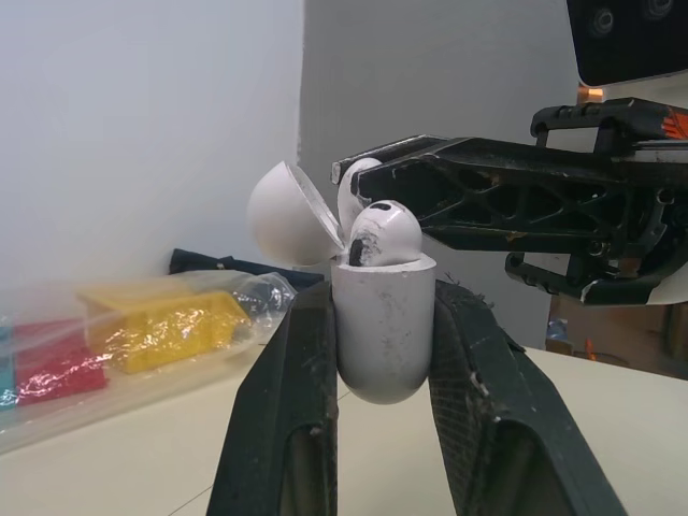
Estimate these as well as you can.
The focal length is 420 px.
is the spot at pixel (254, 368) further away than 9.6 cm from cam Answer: No
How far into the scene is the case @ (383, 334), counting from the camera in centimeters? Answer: Estimated at 7.7 cm.
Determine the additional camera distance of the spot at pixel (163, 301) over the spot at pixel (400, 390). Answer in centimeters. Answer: Just about 37.2 cm.
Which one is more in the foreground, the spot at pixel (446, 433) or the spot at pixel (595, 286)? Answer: I'd say the spot at pixel (446, 433).
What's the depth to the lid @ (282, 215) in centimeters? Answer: 8.6 cm, roughly.
